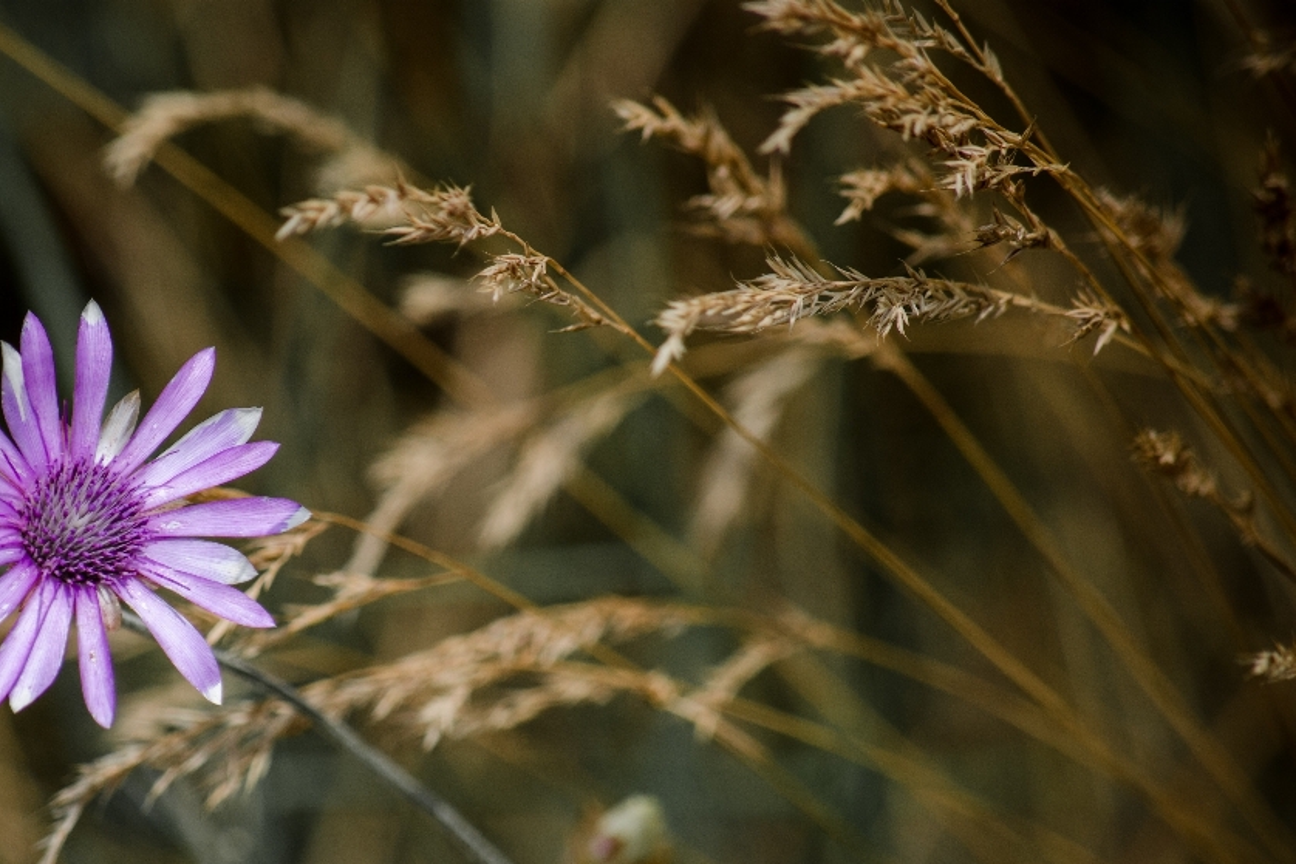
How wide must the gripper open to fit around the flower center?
About 1.2 cm
